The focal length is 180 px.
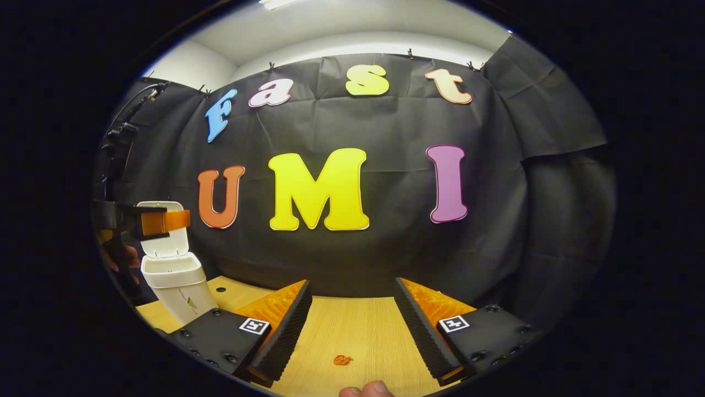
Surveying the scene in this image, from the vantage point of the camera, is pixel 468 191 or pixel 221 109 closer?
pixel 468 191

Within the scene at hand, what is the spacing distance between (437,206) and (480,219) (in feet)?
0.681

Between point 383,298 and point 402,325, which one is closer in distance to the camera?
point 402,325

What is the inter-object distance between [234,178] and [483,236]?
3.429ft

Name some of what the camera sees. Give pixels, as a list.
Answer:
- lid [166, 246]

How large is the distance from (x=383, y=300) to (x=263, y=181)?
70.3 centimetres

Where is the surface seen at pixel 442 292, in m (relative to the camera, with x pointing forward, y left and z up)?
(0.583, -0.374, -0.417)

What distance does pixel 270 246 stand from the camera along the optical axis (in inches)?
23.73

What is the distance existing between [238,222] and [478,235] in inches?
37.33

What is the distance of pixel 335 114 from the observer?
2.018 feet

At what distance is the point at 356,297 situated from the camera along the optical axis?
626mm

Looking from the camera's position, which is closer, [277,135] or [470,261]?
[470,261]

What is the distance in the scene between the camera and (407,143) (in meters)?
0.577

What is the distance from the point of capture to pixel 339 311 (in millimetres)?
530

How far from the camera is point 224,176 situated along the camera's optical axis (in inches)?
24.58

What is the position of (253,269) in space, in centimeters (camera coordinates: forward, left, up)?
(61.6, 42.1, -31.2)

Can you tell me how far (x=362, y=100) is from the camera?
2.028 ft

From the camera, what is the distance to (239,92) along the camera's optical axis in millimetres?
650
